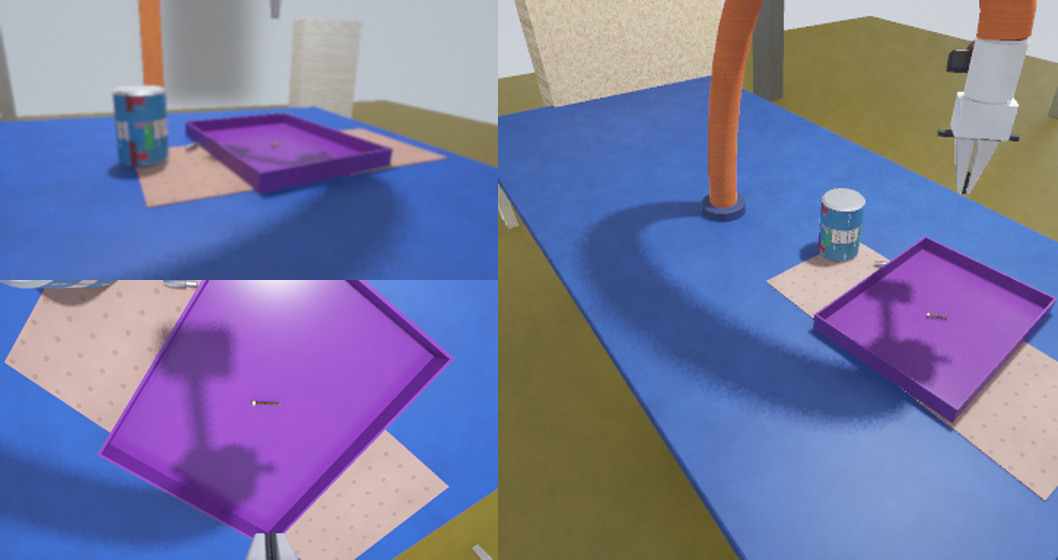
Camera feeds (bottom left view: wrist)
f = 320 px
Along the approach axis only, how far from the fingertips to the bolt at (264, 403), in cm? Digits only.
20.8

